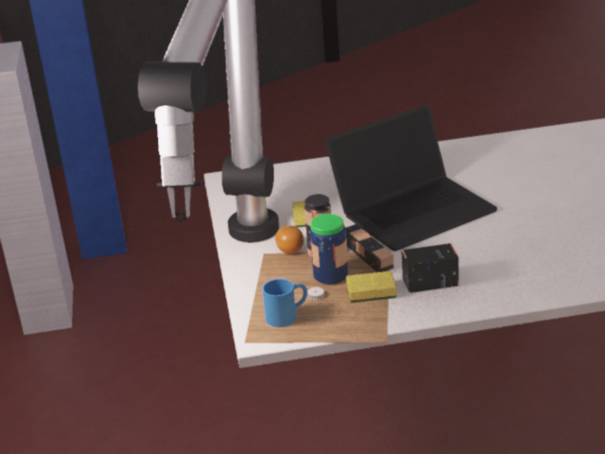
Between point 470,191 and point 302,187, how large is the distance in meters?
0.46

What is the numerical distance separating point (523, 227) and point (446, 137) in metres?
2.30

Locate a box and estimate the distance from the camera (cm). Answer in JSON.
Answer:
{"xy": [430, 268], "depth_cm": 247.6}

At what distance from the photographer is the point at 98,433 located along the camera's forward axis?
3.38 m

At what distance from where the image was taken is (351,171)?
2818 millimetres

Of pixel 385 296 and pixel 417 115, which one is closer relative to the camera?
pixel 385 296

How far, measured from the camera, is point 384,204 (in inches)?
111.78

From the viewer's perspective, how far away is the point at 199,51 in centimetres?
222.0

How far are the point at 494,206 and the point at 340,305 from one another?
0.56 meters

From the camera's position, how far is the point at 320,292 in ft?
8.23

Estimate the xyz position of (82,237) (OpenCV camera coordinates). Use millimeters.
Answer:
(-850, 42, 4235)

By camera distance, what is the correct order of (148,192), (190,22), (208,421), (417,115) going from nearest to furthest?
(190,22) < (417,115) < (208,421) < (148,192)

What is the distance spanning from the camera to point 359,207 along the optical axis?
2834mm

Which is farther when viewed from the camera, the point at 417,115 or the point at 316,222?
the point at 417,115

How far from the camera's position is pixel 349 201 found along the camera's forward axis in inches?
110.98

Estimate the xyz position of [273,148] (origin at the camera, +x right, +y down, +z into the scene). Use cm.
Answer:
(-13.2, -36.2, 501.7)

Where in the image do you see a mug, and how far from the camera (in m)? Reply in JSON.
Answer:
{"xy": [281, 302], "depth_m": 2.389}

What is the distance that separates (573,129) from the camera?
3.17m

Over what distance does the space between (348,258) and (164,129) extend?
0.67 meters
